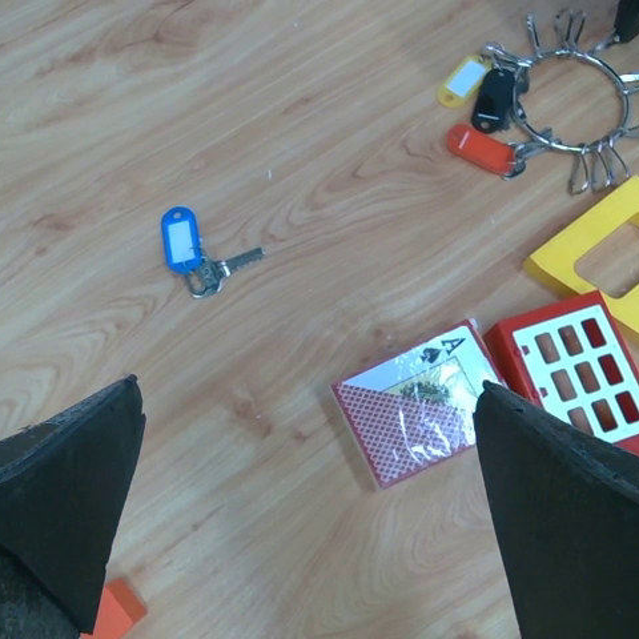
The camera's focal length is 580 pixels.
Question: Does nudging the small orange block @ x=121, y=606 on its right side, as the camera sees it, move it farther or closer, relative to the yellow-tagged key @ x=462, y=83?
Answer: Farther

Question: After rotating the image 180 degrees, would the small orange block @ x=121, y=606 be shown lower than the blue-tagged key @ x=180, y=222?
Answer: No

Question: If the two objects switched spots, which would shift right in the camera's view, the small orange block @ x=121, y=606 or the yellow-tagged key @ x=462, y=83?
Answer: The small orange block

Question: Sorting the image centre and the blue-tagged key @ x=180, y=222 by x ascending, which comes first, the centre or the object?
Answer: The object

